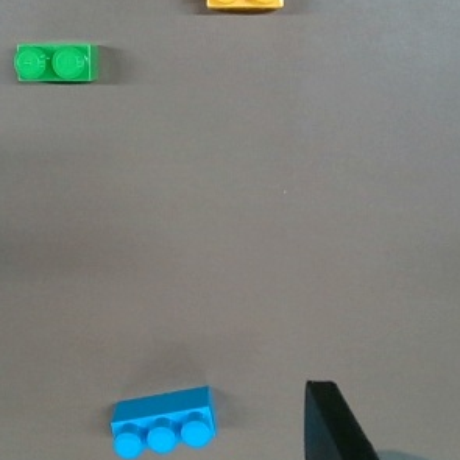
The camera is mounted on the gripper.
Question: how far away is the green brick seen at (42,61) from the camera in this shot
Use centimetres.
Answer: 49.1

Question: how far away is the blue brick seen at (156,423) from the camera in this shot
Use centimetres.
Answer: 55.2

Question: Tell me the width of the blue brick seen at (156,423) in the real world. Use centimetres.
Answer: 5.5

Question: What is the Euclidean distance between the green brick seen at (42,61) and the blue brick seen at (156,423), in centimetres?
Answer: 33.9

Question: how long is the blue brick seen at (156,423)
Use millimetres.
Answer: 96

